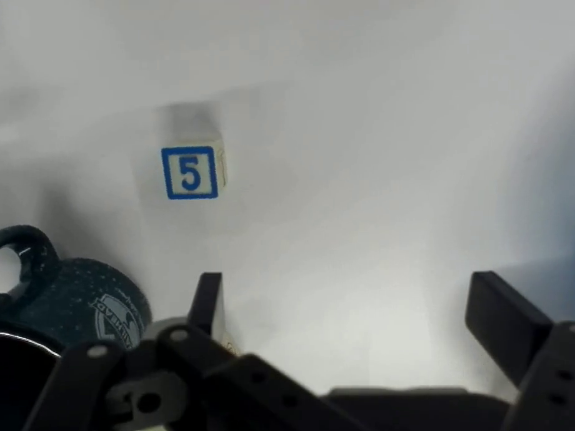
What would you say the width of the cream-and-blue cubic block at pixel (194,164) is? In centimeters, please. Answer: 3.5 cm
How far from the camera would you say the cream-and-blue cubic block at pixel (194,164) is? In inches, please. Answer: 9.9 in
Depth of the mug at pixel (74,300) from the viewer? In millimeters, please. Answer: 267 mm
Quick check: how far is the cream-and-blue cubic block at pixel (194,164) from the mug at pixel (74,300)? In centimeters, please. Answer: 10.6 cm
